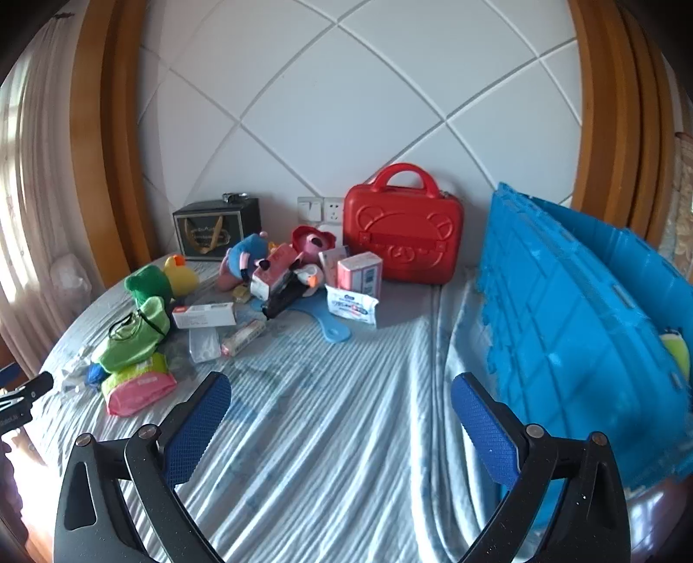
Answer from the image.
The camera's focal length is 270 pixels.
In this picture, how far from the camera is the red case at (403,234) (m)? 0.604 metres
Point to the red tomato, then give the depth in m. no red tomato in view
